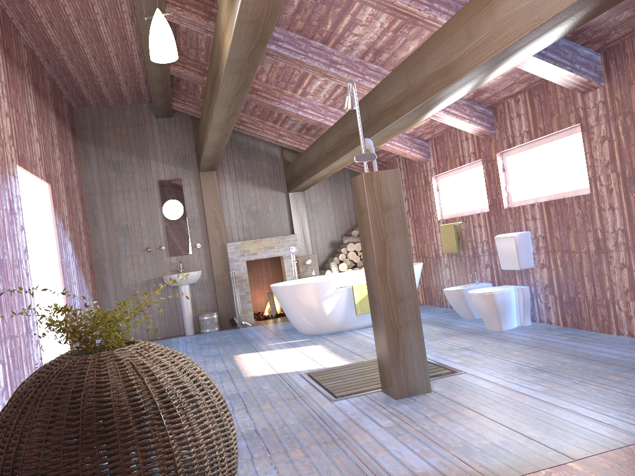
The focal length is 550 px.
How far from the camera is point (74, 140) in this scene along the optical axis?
26.4 feet

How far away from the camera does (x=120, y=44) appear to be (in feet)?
20.5

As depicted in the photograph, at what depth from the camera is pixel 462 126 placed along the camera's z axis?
5.74 meters

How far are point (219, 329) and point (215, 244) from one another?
4.31 feet

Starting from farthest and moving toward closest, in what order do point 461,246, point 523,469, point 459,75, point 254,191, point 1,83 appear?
point 254,191, point 461,246, point 1,83, point 459,75, point 523,469

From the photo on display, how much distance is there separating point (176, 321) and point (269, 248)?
1813 millimetres

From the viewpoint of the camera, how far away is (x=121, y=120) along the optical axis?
27.7ft

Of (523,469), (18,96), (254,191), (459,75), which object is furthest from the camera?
(254,191)

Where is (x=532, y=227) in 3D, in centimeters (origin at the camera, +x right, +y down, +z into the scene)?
(207, -10, 530)

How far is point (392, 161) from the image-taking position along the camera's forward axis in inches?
332

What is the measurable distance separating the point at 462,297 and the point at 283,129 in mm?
3864

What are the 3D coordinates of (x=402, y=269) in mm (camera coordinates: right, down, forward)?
(551, 208, 3579)

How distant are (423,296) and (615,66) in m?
4.51

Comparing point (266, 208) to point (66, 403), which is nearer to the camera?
point (66, 403)

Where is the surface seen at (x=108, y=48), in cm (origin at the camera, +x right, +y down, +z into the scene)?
(-238, -217, 628)

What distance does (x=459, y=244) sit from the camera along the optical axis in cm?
674

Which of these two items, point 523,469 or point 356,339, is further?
point 356,339

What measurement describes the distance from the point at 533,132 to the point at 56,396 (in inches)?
180

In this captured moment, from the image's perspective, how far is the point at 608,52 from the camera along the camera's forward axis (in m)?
4.13

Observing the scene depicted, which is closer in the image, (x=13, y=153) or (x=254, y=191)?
(x=13, y=153)

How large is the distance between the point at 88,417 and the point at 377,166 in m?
7.21

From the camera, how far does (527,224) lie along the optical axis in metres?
5.37

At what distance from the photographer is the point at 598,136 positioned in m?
4.34
